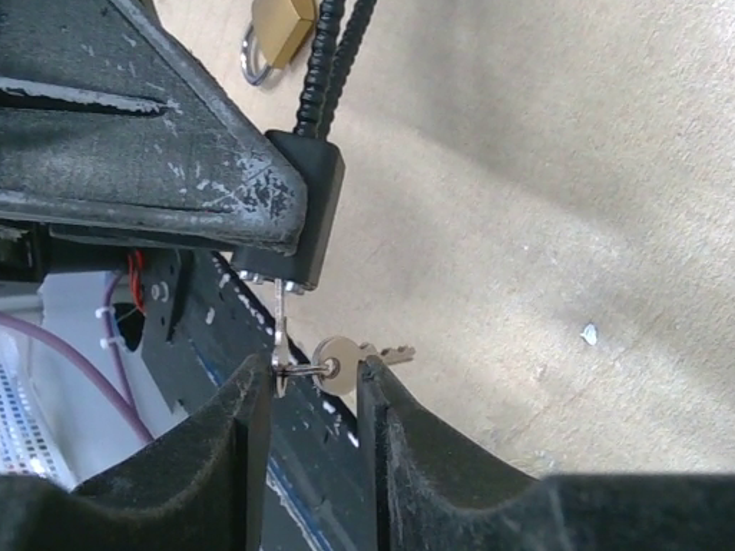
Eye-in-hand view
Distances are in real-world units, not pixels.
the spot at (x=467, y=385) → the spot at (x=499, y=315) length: 29 millimeters
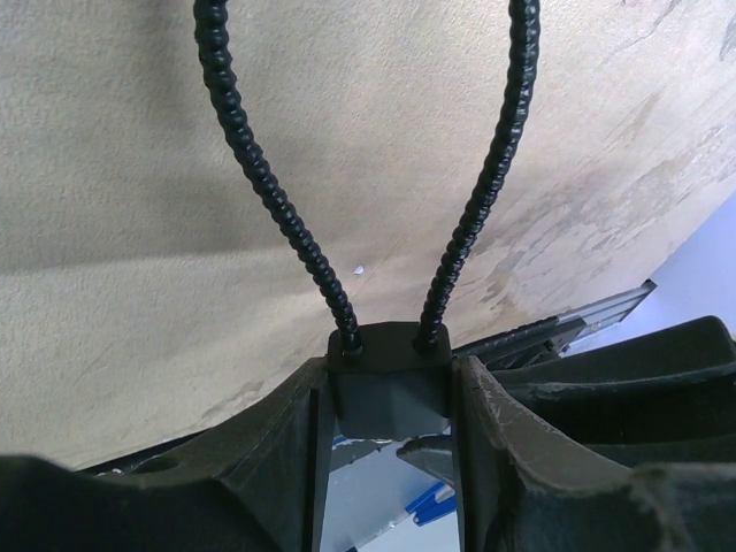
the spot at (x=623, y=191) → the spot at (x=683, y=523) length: 328 millimeters
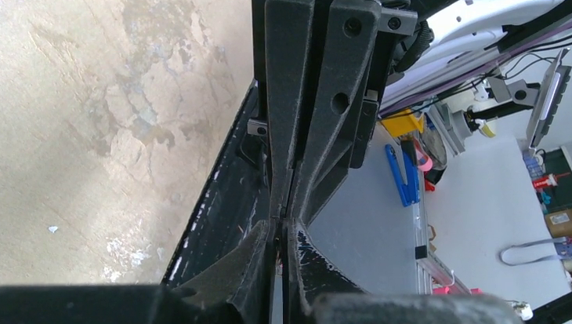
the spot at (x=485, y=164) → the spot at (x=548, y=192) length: 515 millimeters
